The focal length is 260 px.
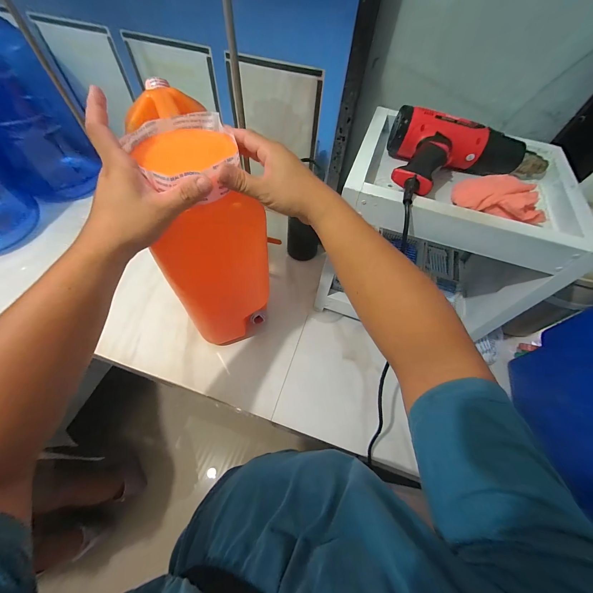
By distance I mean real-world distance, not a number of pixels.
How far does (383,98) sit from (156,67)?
1.889 feet

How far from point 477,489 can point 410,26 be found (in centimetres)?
84.3

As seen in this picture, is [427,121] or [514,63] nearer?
[427,121]

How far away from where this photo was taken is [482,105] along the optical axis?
1.787 ft

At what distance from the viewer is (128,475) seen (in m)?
1.088

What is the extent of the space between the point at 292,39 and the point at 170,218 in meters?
0.531

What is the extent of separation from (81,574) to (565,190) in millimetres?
1736

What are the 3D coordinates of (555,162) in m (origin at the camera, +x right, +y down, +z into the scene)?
(0.456, -0.236, 0.451)

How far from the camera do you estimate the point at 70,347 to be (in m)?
0.246

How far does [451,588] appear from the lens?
0.167m

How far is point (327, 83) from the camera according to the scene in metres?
0.555

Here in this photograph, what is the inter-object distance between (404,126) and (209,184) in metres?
0.351

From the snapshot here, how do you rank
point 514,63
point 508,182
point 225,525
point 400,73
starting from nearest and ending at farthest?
point 225,525, point 508,182, point 514,63, point 400,73

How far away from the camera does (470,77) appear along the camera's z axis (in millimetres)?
534

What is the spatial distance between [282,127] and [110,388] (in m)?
1.153

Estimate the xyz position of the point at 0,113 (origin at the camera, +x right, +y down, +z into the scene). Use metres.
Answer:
(-0.738, -0.457, 0.640)

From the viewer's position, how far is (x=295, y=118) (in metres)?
0.636

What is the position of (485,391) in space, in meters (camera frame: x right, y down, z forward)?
(0.167, 0.084, 0.227)

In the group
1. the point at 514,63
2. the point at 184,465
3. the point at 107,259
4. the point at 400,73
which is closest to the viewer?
the point at 107,259

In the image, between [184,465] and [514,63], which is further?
[184,465]

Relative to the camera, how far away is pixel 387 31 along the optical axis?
1.625ft

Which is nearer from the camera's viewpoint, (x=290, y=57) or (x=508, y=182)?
(x=508, y=182)

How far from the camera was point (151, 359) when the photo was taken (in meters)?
0.582
